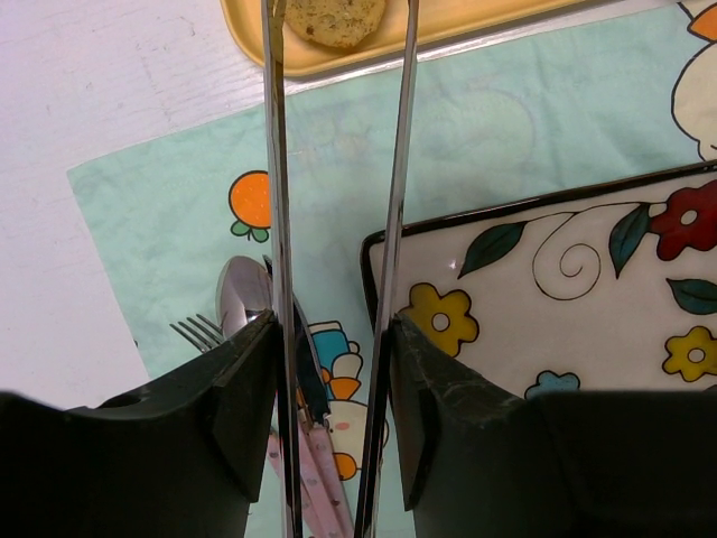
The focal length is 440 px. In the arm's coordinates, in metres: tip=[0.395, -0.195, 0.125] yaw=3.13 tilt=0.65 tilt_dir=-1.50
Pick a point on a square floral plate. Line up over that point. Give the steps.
Square floral plate: at (578, 288)
Where the gripper would land: (353, 256)
Gap right in the picture ≈ 0.125 m
Gap up in the picture ≈ -0.015 m
Picture right, in the arm's axes = (cos(yaw), sin(yaw)) = (cos(3.13), sin(3.13)) = (-1.000, 0.012)
Picture up, in the arm's axes = (-sin(yaw), cos(yaw)) = (-0.012, -1.000)
Move = gap right × picture right + gap up × picture up = 0.125 × (-1.000, 0.012) + (-0.015) × (-0.012, -1.000) = (-0.125, 0.017) m
New position = tip + move = (0.395, -0.195) + (-0.125, 0.017) = (0.270, -0.178) m
Distance to move = √((-0.125)² + 0.017²) = 0.126 m
Lined up to begin with (within 0.02 m)? 0.126 ≥ 0.02, so no
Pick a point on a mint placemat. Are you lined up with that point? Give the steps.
Mint placemat: at (564, 109)
Where the gripper would land: (353, 256)
Gap right in the picture ≈ 0.108 m
Gap up in the picture ≈ 0.080 m
Picture right, in the arm's axes = (cos(yaw), sin(yaw)) = (cos(3.13), sin(3.13)) = (-1.000, 0.012)
Picture up, in the arm's axes = (-sin(yaw), cos(yaw)) = (-0.012, -1.000)
Move = gap right × picture right + gap up × picture up = 0.108 × (-1.000, 0.012) + 0.080 × (-0.012, -1.000) = (-0.109, -0.079) m
New position = tip + move = (0.395, -0.195) + (-0.109, -0.079) = (0.286, -0.274) m
Distance to move = √((-0.109)² + (-0.079)²) = 0.135 m
Lined up (within 0.02 m)? 0.135 ≥ 0.02, so no
